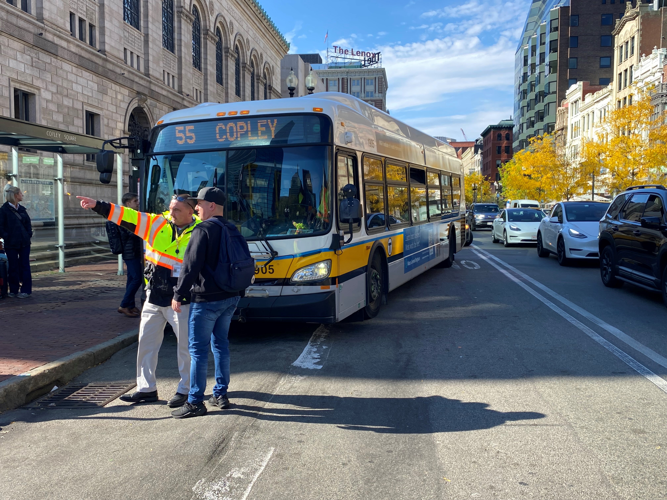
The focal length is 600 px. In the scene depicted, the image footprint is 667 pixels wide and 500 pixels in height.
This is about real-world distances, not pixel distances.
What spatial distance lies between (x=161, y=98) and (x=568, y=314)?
2194 centimetres

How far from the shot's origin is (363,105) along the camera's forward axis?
862 cm

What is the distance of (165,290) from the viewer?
484 cm

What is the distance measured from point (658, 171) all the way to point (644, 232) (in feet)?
110

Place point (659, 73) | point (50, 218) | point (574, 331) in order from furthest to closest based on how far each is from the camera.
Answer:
point (659, 73)
point (50, 218)
point (574, 331)

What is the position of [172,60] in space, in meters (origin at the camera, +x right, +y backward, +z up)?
(-7.45, -27.77, 8.81)

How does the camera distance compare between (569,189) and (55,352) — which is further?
(569,189)

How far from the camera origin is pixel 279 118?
696 centimetres

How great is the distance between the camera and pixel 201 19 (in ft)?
102

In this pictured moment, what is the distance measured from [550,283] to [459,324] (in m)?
4.77

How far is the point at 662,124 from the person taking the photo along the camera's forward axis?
127 feet

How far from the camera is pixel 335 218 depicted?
22.3 ft

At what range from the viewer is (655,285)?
30.7ft

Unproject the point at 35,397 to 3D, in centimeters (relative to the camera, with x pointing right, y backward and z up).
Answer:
(-268, -537, -132)

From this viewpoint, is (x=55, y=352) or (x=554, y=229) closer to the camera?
(x=55, y=352)

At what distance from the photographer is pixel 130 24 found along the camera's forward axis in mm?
23766

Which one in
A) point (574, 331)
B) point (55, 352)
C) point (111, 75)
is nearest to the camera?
point (55, 352)

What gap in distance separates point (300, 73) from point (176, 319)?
55.9 m

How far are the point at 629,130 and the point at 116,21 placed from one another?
33.2 meters

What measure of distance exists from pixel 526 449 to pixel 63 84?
19.1 metres

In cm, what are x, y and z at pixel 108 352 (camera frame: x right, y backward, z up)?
(-250, -666, -114)

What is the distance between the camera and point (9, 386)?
5.03 metres

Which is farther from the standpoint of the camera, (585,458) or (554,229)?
(554,229)
